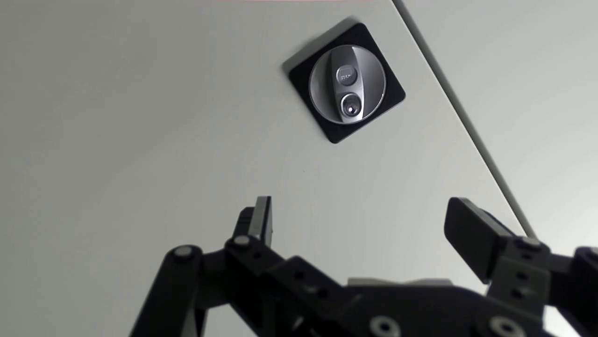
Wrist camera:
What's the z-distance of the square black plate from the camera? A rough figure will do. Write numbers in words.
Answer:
Thirty centimetres
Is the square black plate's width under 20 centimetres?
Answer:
Yes
